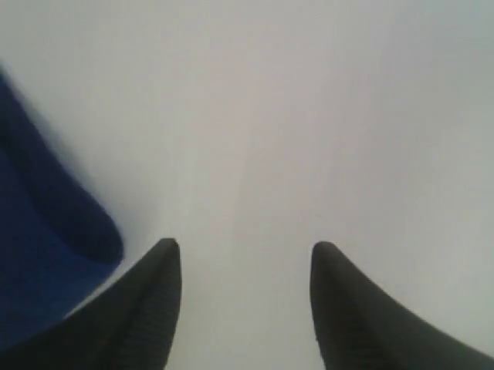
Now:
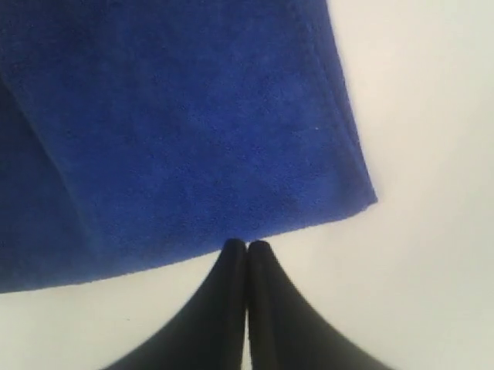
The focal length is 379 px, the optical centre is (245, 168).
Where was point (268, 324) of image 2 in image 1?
on the gripper
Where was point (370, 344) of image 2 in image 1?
out of view
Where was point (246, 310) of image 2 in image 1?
on the gripper
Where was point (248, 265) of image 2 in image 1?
on the gripper
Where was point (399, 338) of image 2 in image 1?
out of view
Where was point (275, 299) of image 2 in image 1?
on the gripper
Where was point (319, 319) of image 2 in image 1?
on the gripper
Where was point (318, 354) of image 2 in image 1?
on the gripper
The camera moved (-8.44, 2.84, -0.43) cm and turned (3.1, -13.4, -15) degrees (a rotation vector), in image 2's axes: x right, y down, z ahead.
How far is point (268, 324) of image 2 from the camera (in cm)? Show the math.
In image 1: it moves with the camera, so can't triangulate
Depth ~ 7.3 cm
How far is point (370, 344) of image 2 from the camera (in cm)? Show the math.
In image 1: out of view, so can't triangulate
Depth ~ 18.3 cm
